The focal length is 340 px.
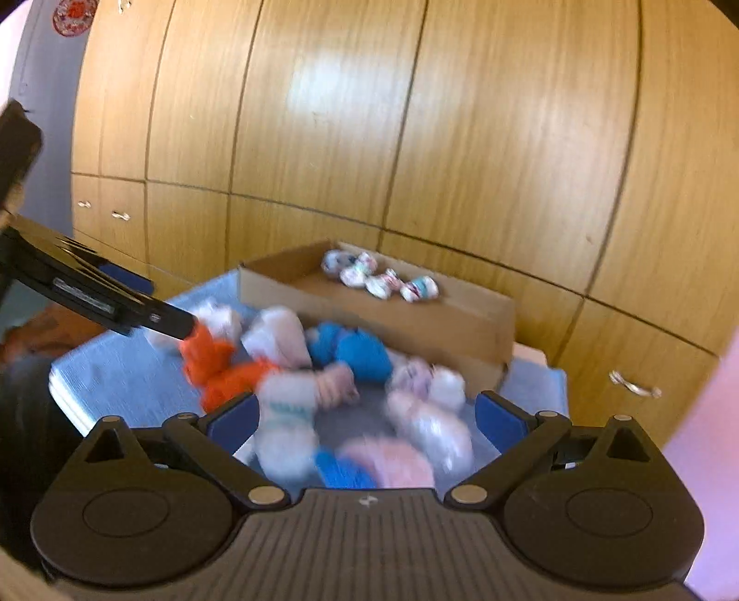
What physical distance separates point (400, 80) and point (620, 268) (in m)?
0.424

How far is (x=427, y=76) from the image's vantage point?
404 mm

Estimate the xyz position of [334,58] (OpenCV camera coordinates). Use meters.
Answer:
(-0.051, -0.406, 0.439)

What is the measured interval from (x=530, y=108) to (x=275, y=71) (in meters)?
0.422

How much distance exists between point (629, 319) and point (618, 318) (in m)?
0.021

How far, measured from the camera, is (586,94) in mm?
328

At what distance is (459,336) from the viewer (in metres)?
0.443

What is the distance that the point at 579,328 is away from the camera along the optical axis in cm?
46.8

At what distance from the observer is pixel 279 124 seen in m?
0.519

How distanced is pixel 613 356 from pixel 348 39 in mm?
666

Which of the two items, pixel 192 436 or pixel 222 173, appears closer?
pixel 192 436

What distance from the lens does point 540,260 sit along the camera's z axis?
452 millimetres

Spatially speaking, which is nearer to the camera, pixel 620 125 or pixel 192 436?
pixel 192 436

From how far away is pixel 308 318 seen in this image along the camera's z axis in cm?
34.5

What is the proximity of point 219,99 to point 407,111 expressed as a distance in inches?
15.64

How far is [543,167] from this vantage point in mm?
397

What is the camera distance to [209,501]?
5.1 centimetres

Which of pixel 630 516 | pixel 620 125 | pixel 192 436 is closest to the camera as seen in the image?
pixel 630 516

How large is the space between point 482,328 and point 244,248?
1.572 feet

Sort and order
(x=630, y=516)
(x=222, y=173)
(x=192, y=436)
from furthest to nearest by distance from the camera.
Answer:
(x=222, y=173), (x=192, y=436), (x=630, y=516)

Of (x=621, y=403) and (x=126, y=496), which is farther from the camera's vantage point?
(x=621, y=403)

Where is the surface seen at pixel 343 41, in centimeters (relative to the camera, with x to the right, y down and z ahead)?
(-3.7, -43.2, 42.3)

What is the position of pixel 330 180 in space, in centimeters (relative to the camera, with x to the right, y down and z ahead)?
(-5.9, -21.4, 52.6)
